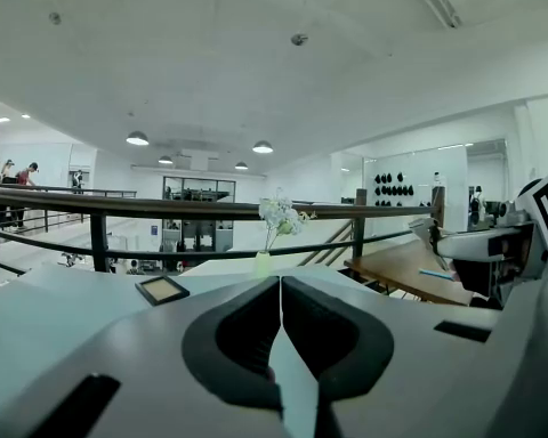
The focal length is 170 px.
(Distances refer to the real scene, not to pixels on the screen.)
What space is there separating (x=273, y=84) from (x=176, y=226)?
576.2cm

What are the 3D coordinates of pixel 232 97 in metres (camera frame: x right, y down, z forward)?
(-0.963, -2.715, 3.240)

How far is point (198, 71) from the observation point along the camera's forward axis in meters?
2.340

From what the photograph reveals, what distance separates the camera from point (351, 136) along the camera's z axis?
119.02 inches

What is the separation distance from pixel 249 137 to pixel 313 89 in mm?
2638

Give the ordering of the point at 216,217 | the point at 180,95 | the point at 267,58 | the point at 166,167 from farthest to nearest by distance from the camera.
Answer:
1. the point at 166,167
2. the point at 180,95
3. the point at 267,58
4. the point at 216,217

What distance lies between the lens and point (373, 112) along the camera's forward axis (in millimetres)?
2434

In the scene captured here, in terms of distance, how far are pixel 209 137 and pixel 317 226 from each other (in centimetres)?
436.1

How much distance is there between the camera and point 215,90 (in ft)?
9.685

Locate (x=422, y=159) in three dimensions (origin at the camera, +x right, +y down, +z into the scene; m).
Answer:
(3.548, -1.306, 3.147)

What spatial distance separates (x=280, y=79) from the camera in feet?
9.006

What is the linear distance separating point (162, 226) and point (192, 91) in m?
4.917

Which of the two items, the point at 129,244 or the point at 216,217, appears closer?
the point at 216,217

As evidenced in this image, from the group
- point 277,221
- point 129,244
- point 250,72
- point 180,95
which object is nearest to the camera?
point 277,221

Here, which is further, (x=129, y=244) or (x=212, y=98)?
(x=129, y=244)

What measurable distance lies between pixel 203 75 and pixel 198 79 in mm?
160

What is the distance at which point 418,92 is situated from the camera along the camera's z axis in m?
1.676

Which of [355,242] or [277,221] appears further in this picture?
[355,242]

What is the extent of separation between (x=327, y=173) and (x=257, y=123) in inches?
93.82

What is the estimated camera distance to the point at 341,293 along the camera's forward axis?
0.080 meters

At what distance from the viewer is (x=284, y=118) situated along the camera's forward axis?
4.119m

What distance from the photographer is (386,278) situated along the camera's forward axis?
2.145 feet

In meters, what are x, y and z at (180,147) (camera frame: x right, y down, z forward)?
(-3.179, -2.339, 5.095)
